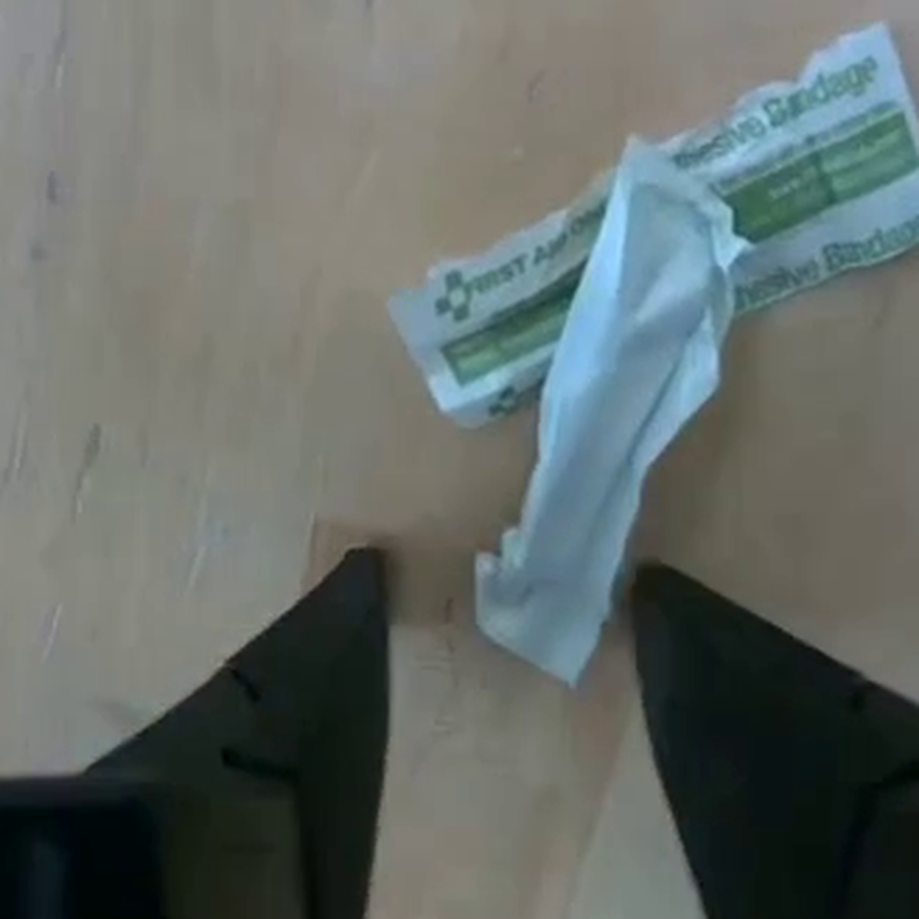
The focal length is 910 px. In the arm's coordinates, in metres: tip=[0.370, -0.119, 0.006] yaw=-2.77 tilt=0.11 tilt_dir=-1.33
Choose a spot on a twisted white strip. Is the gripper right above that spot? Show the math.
Twisted white strip: pixel (617, 390)
Spot straight below the gripper: (526, 600)
Offset right in the image: about 0.009 m
Offset up in the image: about 0.026 m
Image right, in the arm's axes = (cos(yaw), sin(yaw)) = (cos(-2.77), sin(-2.77)) = (-0.932, -0.363)
Image up, in the arm's axes = (-sin(yaw), cos(yaw)) = (0.363, -0.932)
Move = offset right * image right + offset up * image up = 0.009 * (-0.932, -0.363) + 0.026 * (0.363, -0.932) = (0.001, -0.027) m
New position = tip + move = (0.370, -0.119) + (0.001, -0.027) = (0.371, -0.146) m
Distance to move = sqrt(0.001^2 + (-0.027)^2) = 0.027 m
Lined up (within 0.02 m)? 0.027 >= 0.02, so no
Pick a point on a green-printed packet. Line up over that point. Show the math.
Green-printed packet: pixel (827, 175)
Spot straight below the gripper: (526, 600)
Offset right in the image: about 0.030 m
Offset up in the image: about 0.049 m
Image right, in the arm's axes = (cos(yaw), sin(yaw)) = (cos(-2.77), sin(-2.77)) = (-0.932, -0.363)
Image up, in the arm's axes = (-sin(yaw), cos(yaw)) = (0.363, -0.932)
Move = offset right * image right + offset up * image up = 0.030 * (-0.932, -0.363) + 0.049 * (0.363, -0.932) = (-0.010, -0.057) m
New position = tip + move = (0.370, -0.119) + (-0.010, -0.057) = (0.360, -0.176) m
Distance to move = sqrt((-0.010)^2 + (-0.057)^2) = 0.058 m
Lined up already (within 0.02 m)? 0.058 >= 0.02, so no
